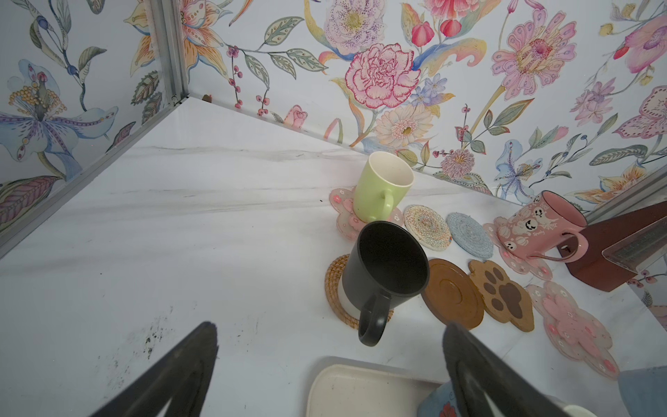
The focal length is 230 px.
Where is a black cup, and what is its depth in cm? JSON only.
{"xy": [371, 291], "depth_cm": 24.5}
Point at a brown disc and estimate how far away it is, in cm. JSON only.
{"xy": [452, 297], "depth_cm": 37.8}
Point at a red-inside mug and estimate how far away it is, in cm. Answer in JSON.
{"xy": [540, 226], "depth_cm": 44.8}
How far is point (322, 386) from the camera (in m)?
0.253
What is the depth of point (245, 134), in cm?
49.9
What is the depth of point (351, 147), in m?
0.634
